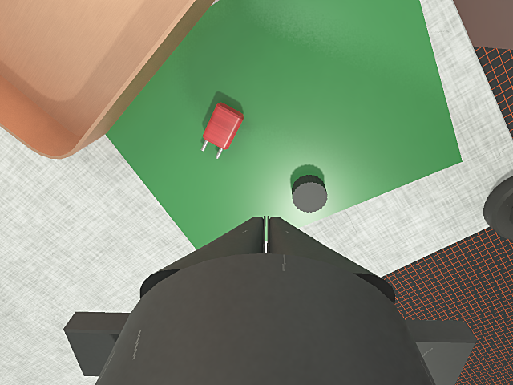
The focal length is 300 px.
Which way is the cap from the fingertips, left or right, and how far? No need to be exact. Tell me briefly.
About 5 cm right, I think.
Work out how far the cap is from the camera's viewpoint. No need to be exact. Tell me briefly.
36 cm.
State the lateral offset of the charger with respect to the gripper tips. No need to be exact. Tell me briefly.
Roughly 5 cm left.
